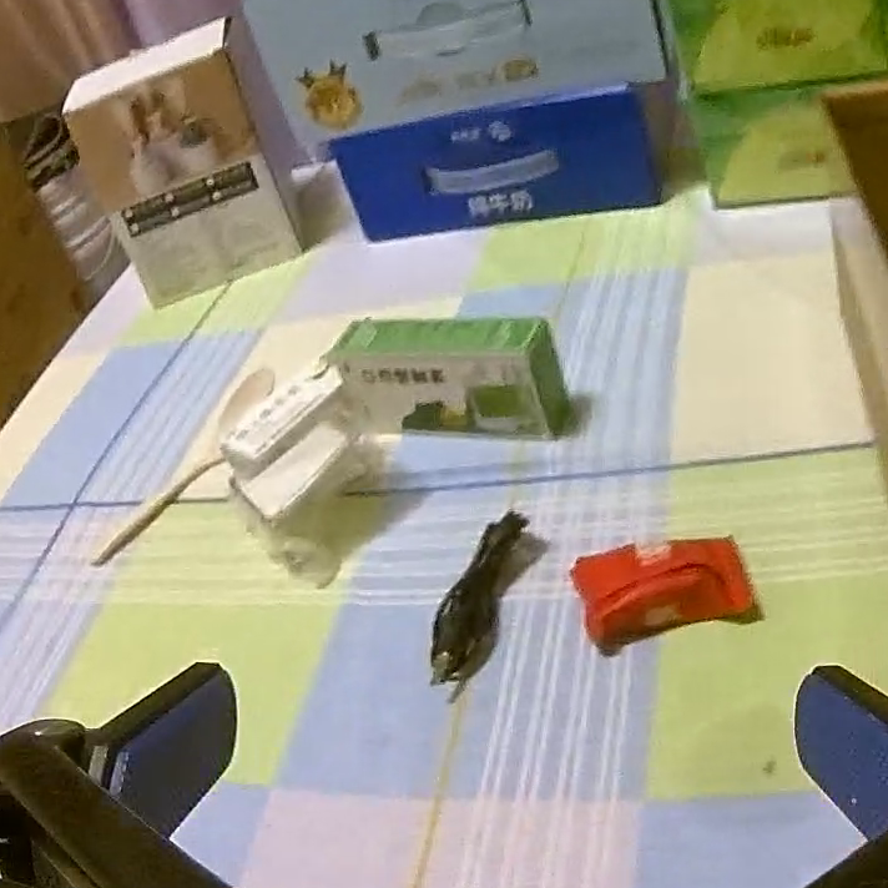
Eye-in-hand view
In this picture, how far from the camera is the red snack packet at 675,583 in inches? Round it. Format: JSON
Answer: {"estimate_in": 14}
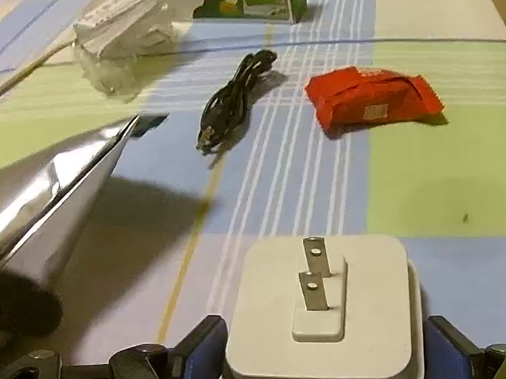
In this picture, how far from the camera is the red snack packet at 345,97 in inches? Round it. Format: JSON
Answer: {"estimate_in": 10}
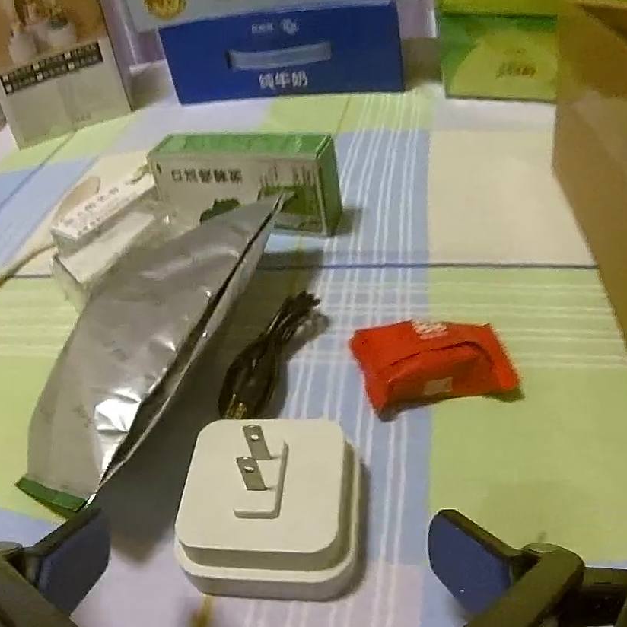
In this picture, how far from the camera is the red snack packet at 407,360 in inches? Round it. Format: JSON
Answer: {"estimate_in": 9}
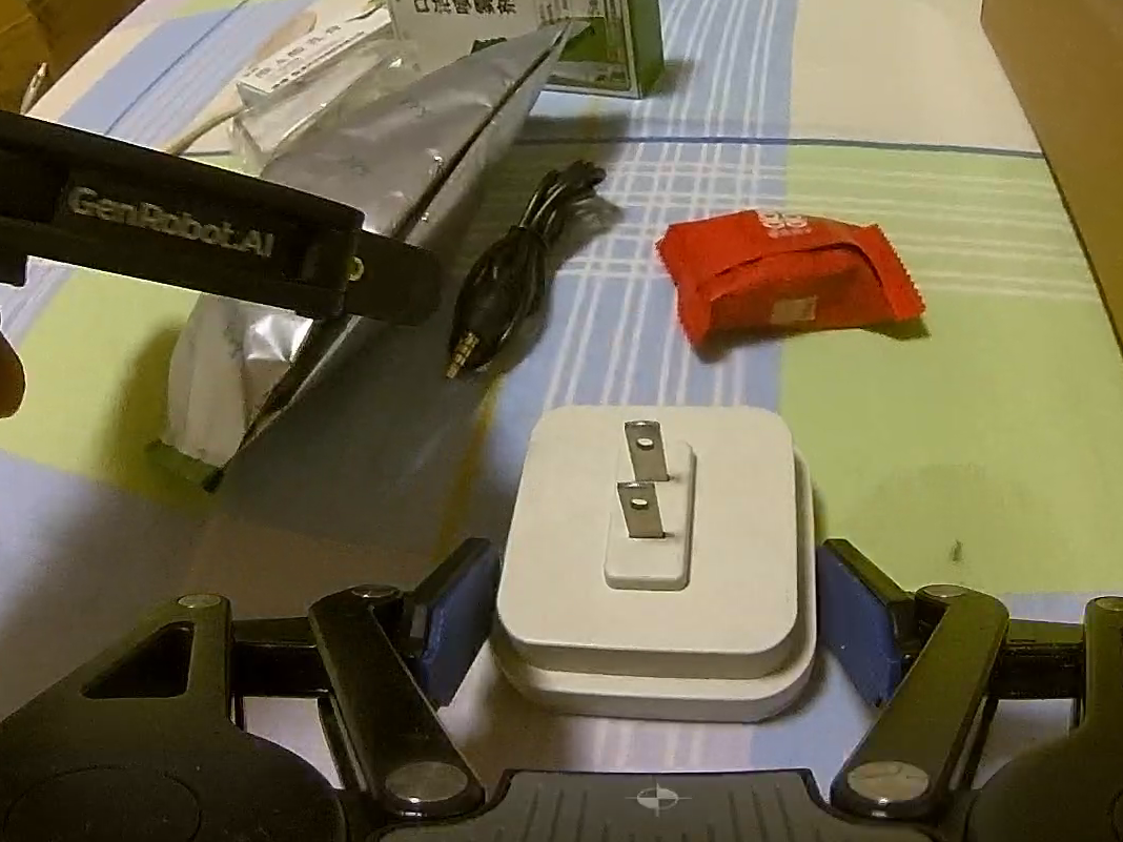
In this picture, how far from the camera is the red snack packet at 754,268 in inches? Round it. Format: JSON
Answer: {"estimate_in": 8}
